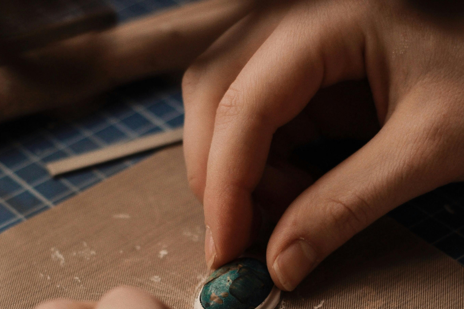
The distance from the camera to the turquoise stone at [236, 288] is 25.8 cm.
